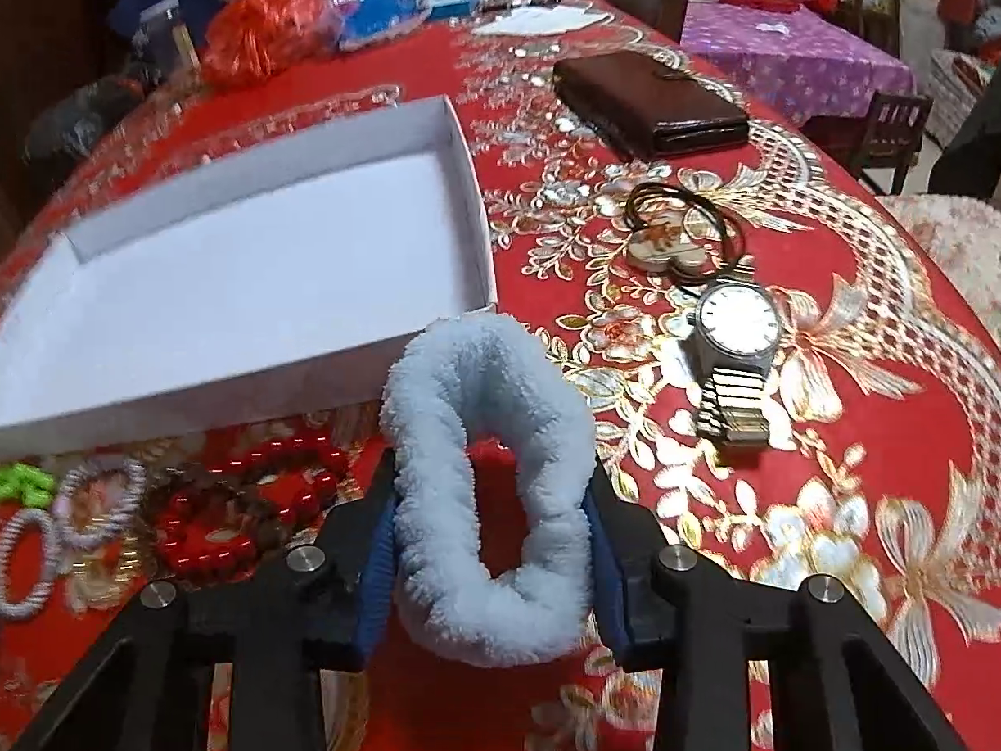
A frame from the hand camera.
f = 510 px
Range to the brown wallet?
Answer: 28.3 cm
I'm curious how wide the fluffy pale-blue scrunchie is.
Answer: 3.9 cm
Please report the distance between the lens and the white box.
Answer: 25.0 cm
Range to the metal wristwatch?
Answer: 16.2 cm
